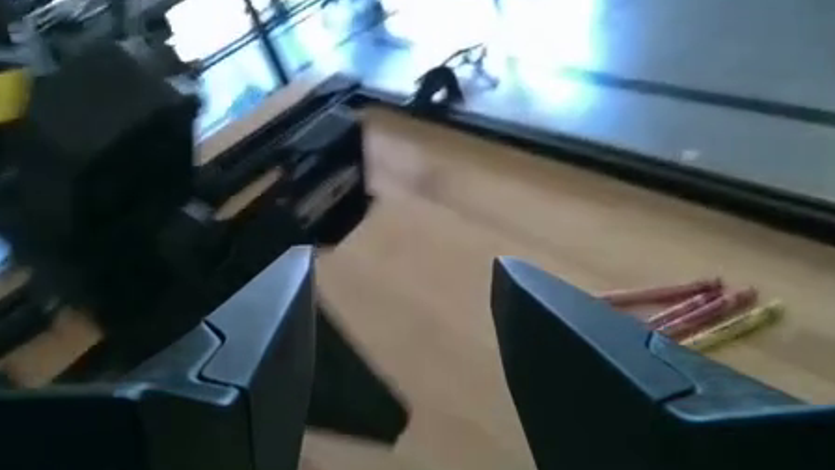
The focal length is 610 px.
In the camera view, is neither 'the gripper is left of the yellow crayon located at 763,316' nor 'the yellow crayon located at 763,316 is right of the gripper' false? Yes
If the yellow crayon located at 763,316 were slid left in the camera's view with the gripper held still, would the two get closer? Yes
